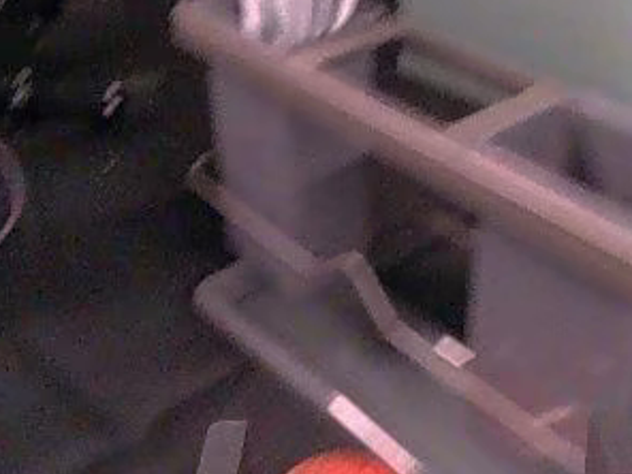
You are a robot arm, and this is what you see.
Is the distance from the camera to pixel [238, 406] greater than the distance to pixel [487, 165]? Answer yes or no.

yes

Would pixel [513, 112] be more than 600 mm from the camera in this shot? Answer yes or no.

no

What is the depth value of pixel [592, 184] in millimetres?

roughly 270 mm

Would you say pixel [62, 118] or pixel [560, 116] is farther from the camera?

pixel [62, 118]

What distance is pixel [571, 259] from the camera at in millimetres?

roughly 234 mm

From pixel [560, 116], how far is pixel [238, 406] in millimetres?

roughly 200 mm

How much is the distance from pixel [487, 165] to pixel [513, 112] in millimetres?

roughly 33 mm

